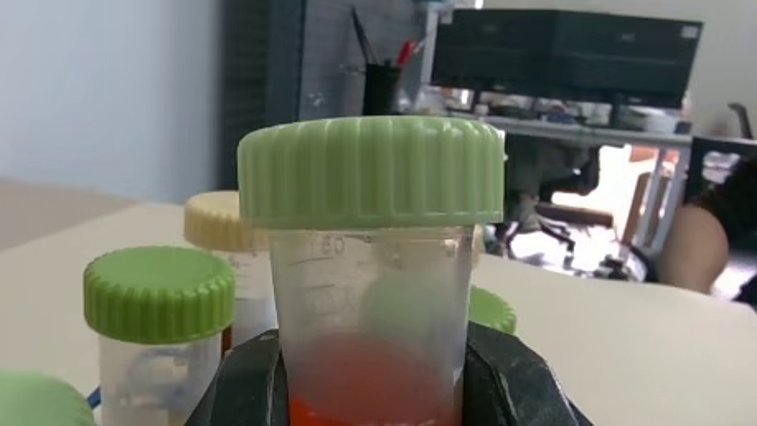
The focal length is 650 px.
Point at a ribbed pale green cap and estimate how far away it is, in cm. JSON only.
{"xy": [355, 172], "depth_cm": 7.0}
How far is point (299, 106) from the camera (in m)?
1.076
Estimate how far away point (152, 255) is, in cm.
16.0
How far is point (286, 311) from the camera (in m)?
0.082
